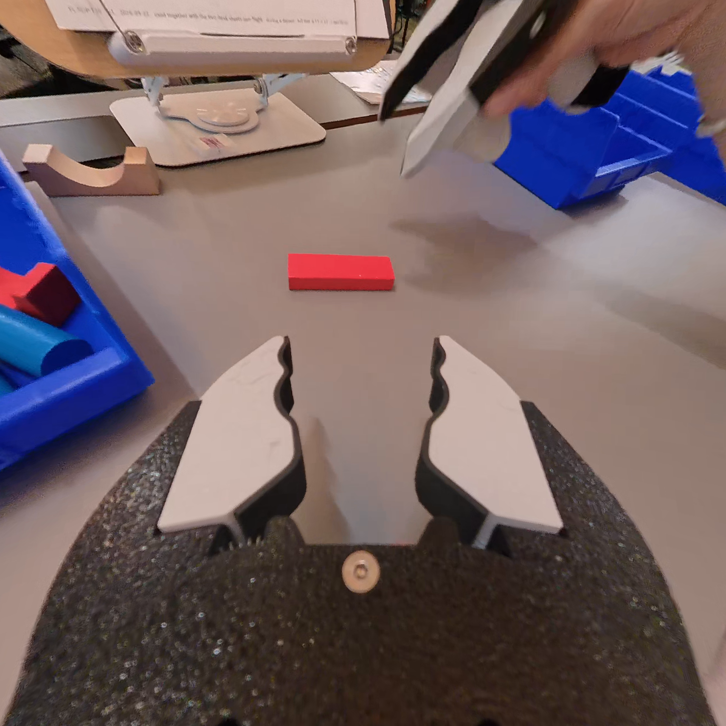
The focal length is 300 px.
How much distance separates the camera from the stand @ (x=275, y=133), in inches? 15.4 in
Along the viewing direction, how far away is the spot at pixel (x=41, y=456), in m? 0.168 m
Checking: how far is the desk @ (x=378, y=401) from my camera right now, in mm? 216 mm
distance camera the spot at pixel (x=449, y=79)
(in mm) 175 mm
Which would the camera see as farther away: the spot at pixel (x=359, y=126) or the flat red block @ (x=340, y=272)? the spot at pixel (x=359, y=126)
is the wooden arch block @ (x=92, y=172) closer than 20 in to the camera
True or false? true
